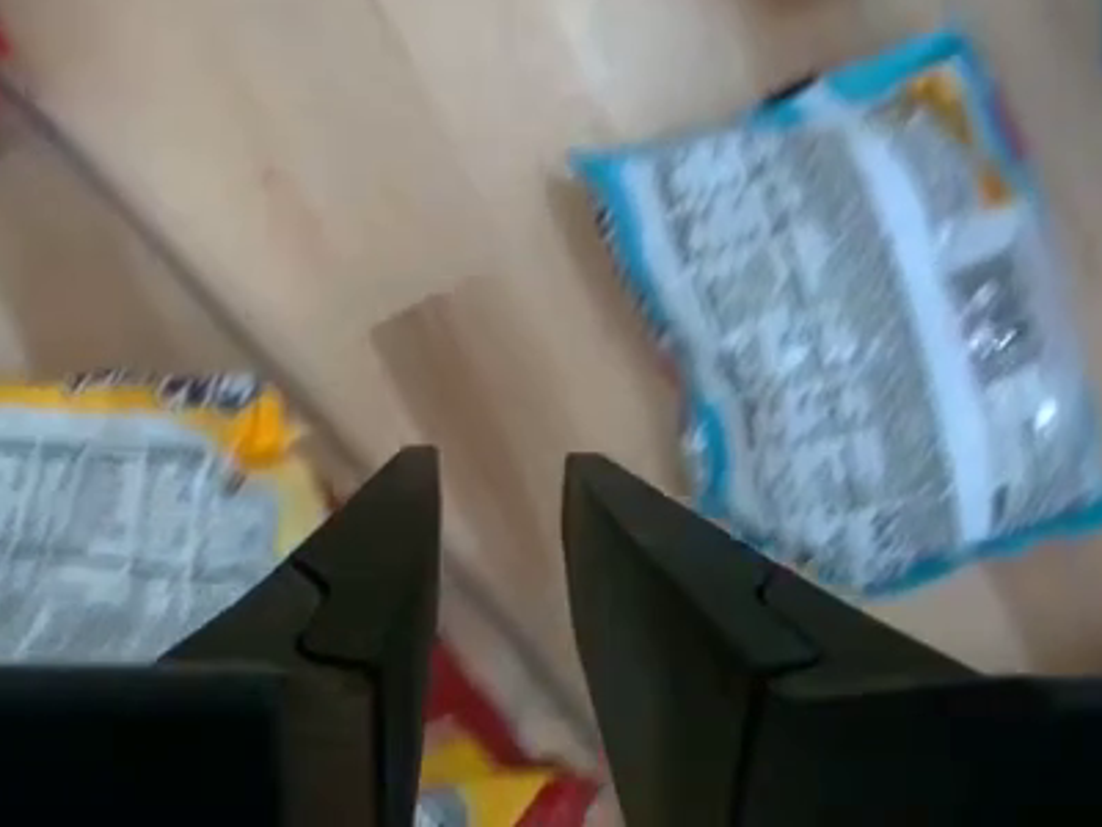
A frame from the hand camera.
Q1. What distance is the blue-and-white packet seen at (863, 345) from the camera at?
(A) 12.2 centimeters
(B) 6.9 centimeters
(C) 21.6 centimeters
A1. (C) 21.6 centimeters

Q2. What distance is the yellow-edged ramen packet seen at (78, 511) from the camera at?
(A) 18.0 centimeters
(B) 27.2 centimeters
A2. (A) 18.0 centimeters

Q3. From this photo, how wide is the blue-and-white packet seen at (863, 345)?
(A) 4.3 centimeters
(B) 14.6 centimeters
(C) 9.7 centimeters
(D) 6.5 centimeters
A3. (C) 9.7 centimeters

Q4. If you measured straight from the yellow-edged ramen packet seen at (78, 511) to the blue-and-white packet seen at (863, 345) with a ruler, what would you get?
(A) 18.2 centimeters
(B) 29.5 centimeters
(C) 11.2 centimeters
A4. (A) 18.2 centimeters

